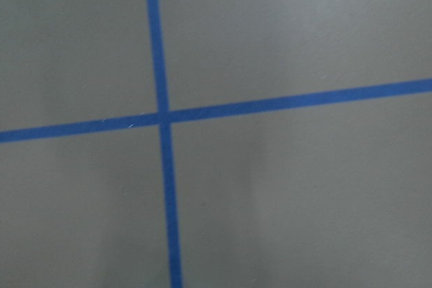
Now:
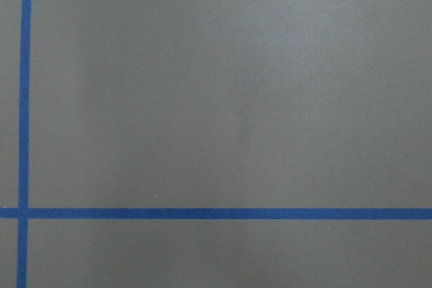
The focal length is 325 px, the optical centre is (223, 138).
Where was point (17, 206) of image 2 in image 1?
[156, 110]
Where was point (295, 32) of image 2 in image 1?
out of view
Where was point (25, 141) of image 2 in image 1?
[156, 35]
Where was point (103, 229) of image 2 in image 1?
[260, 124]
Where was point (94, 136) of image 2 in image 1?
[237, 19]
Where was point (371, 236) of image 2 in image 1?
out of view
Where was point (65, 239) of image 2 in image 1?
[217, 141]
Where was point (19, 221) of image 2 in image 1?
[161, 127]
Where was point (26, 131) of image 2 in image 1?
[155, 24]
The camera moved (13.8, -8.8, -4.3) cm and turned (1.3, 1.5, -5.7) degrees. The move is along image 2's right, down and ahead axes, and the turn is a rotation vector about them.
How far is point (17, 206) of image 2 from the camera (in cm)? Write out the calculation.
Same point in image 1: (156, 110)
Lens distortion: small
With the camera's turn undone = (156, 110) rotated by (-1.3, -1.5, 5.7) degrees = (150, 110)
Disparity in x = 150 - 17 = 133 px
Pixels from centre = 150 - 223 = -73 px
Depth = (focal length * move right - pixels from centre * move ahead) / disparity = (325 * 13.8 - (-73) * (-4.3)) / 133 = (4485 - 313.9) / 133 = 4171.1 / 133 = 31.4 cm
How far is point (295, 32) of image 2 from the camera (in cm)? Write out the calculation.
Same point in image 1: out of view, so can't triangulate
Depth ≈ 30.7 cm
